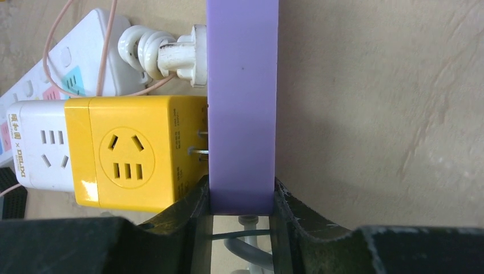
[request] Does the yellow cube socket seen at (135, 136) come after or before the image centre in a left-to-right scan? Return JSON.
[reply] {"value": "before"}
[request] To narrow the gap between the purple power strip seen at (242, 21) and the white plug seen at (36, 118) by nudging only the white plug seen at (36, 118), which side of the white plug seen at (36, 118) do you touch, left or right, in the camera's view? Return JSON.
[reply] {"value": "left"}
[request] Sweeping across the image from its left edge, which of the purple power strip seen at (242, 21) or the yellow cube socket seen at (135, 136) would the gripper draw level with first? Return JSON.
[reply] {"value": "the yellow cube socket"}
